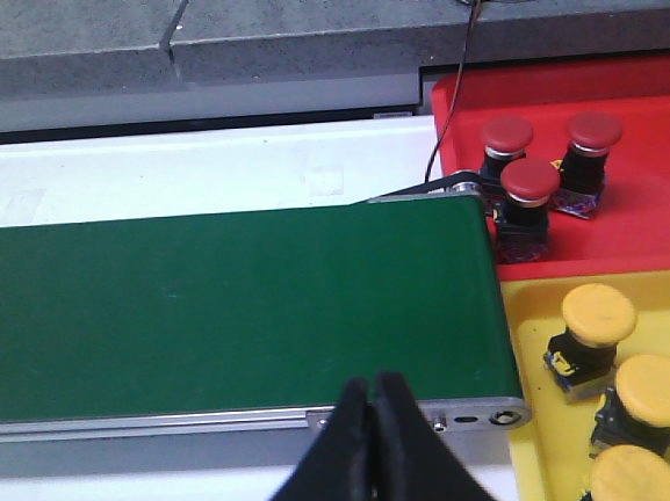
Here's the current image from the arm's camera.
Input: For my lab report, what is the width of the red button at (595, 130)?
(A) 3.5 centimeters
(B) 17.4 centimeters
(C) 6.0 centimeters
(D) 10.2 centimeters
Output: A
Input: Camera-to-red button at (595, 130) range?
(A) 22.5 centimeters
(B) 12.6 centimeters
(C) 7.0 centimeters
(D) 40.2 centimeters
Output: D
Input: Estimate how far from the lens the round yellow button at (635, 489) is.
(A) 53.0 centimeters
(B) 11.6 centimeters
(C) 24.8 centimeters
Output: C
